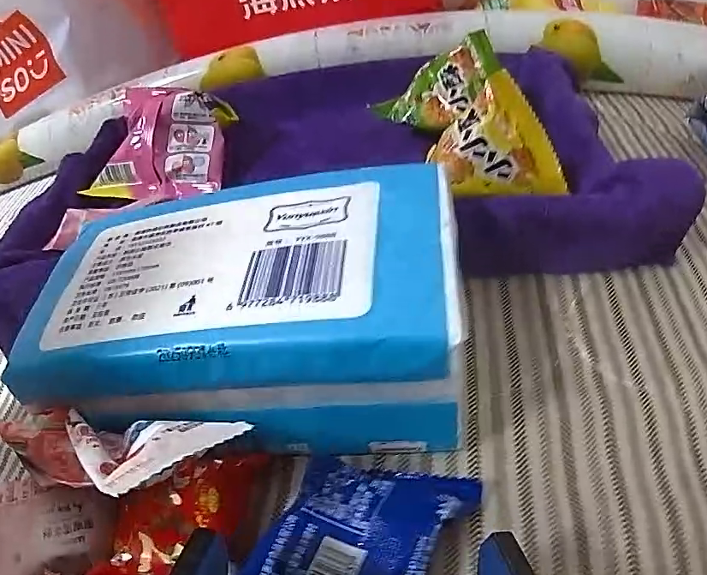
The spot at <38, 140> lies at roughly 411 millimetres from the camera.
Looking through the camera, the spot at <337, 157> is about 322 millimetres away.
Measured from the camera, the spot at <348, 399> is 146 millimetres away.
From where the picture was taken, the spot at <51, 210> is about 303 millimetres away.
